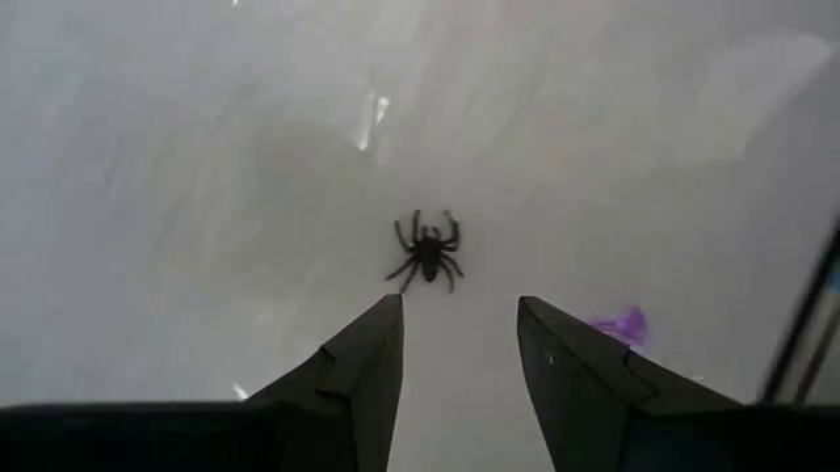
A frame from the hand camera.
Would the gripper still be short of the black spider located at (x=427, y=249) after advancing 3 centimetres in the direction it points?
yes
Sideways, where's the black spider located at (x=427, y=249) compared to the fingertips (centimetres)?
left 0.9
